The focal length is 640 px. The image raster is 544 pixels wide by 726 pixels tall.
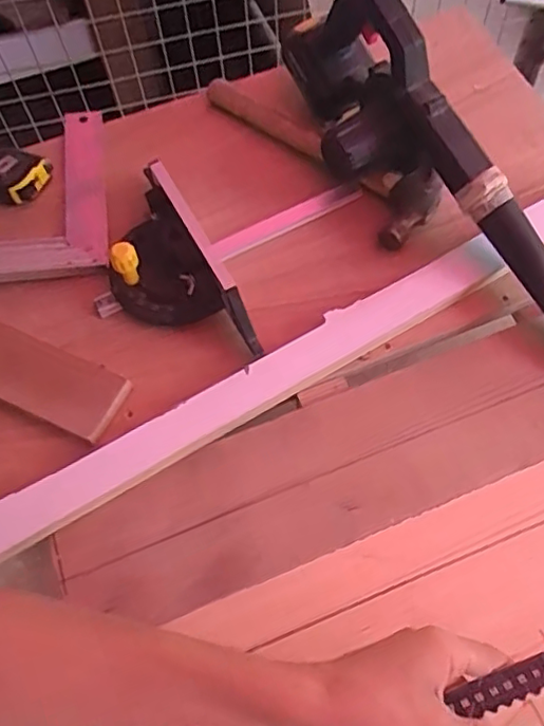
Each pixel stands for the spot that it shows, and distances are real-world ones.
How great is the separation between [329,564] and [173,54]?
105.1 cm

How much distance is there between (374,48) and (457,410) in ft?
1.289

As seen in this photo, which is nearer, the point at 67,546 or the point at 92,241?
the point at 67,546

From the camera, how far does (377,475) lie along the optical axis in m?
0.587

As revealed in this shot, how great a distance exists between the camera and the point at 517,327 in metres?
0.656

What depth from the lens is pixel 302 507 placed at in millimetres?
577

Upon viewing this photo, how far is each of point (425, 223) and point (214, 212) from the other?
0.777ft

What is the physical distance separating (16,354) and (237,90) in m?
0.422

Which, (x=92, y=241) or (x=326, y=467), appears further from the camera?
(x=92, y=241)

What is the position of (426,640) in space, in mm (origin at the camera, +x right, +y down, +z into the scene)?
(96, 173, 393)

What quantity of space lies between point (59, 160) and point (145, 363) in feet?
0.979

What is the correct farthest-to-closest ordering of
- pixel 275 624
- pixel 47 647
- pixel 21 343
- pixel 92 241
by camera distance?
pixel 92 241
pixel 21 343
pixel 275 624
pixel 47 647

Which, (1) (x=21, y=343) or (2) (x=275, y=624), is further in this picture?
(1) (x=21, y=343)

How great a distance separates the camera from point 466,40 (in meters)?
0.847

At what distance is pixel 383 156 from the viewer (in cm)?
68.9

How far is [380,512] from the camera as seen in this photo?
572 mm

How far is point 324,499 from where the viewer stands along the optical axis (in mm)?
580

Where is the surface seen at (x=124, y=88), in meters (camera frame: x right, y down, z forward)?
(-0.285, -0.530, 1.254)

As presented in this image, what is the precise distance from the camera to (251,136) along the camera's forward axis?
792 millimetres

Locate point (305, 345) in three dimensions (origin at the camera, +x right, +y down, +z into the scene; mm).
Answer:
(34, -17, 633)

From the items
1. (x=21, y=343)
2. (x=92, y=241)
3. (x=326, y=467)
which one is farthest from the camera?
(x=92, y=241)

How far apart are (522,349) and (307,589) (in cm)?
31.8

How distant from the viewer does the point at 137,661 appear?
36.4cm
